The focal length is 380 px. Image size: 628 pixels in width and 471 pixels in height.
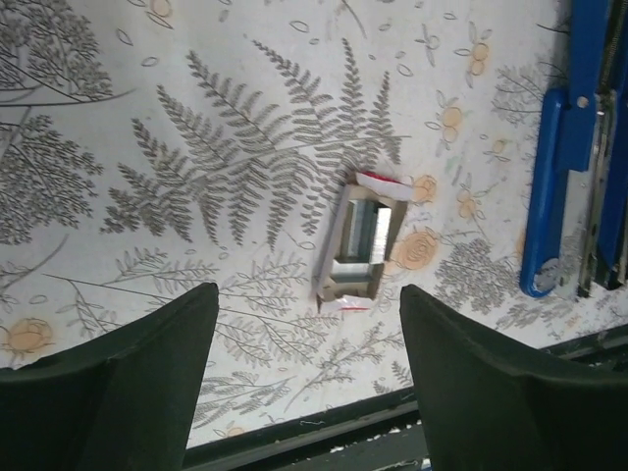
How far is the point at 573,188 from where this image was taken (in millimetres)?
242

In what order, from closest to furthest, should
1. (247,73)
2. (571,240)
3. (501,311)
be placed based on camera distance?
(247,73) < (571,240) < (501,311)

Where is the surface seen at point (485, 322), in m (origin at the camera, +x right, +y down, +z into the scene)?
(0.131, 0.063, 0.294)

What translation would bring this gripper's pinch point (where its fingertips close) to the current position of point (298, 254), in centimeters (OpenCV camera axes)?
(-0.6, -1.1, 6.6)

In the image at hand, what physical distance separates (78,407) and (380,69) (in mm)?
188

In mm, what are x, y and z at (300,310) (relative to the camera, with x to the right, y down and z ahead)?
(-10, 42, 230)

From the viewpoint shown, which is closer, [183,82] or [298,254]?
[183,82]

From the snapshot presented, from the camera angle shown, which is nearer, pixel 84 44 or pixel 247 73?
pixel 84 44

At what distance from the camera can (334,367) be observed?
0.257 meters

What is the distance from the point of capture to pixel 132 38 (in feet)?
0.501

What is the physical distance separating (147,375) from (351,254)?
0.476 feet

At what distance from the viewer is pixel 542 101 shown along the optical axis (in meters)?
0.235

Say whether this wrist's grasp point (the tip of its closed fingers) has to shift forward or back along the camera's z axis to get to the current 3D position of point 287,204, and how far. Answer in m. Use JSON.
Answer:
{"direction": "forward", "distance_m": 0.053}

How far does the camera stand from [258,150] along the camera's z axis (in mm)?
186

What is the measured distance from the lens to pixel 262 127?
7.20 inches

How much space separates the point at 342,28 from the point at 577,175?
17.3 centimetres

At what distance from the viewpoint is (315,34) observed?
0.176 metres

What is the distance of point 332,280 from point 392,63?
0.393ft

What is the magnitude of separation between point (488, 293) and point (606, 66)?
159mm

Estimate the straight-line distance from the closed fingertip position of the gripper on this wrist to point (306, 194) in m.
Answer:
0.070

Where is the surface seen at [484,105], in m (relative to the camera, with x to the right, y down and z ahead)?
(0.098, -0.079, 0.222)

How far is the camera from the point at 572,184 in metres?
0.242

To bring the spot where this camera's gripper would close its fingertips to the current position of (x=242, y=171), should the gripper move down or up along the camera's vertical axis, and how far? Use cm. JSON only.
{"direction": "up", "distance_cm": 5.3}

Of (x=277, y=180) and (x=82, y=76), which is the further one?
(x=277, y=180)

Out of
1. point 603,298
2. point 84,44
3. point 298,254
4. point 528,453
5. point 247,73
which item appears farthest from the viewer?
point 603,298

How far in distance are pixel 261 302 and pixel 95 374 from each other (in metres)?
0.153

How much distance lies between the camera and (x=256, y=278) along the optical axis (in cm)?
21.2
